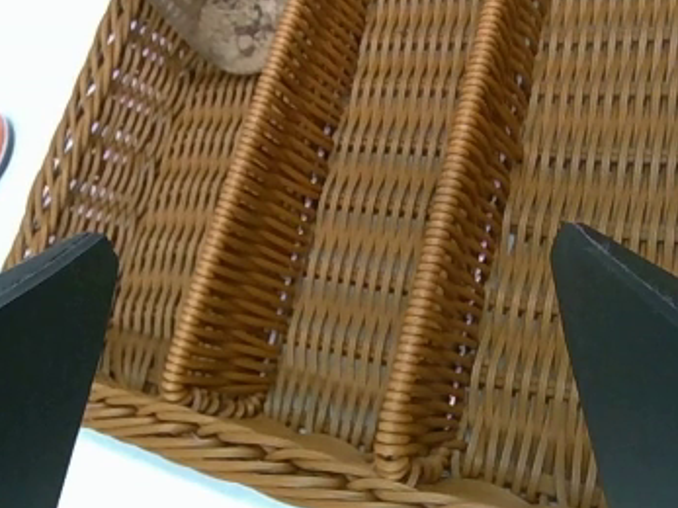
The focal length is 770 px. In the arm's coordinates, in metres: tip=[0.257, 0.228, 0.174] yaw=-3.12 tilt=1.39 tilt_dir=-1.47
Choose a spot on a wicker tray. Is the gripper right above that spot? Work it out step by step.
Wicker tray: pixel (563, 10)
Where the gripper would land: (528, 380)
Offset right in the image ≈ 0.033 m
Offset up in the image ≈ 0.144 m
Image right, in the arm's axes = (cos(yaw), sin(yaw)) = (cos(-3.12), sin(-3.12)) = (-1.000, -0.022)
Image up, in the arm's axes = (-sin(yaw), cos(yaw)) = (0.022, -1.000)
Move = offset right × image right + offset up × image up = 0.033 × (-1.000, -0.022) + 0.144 × (0.022, -1.000) = (-0.030, -0.145) m
Goal = tip + move = (0.257, 0.228) + (-0.030, -0.145) = (0.227, 0.083) m
Distance to move = √((-0.030)² + (-0.145)²) = 0.148 m
Lined up (within 0.02 m)? 0.148 ≥ 0.02, so no
